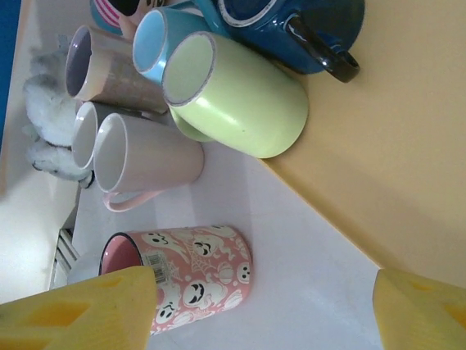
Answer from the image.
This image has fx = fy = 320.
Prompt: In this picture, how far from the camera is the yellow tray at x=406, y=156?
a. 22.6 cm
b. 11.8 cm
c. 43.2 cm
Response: a

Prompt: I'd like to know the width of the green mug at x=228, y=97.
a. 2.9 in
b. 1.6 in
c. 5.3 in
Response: a

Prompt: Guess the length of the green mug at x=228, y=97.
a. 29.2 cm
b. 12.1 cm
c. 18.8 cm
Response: b

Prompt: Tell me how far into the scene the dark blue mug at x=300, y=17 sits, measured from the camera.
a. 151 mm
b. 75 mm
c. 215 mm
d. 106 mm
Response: c

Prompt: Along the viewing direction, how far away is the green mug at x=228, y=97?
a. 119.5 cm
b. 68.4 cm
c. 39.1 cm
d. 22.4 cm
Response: d

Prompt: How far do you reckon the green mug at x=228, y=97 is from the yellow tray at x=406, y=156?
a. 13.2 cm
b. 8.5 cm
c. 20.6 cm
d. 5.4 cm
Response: a

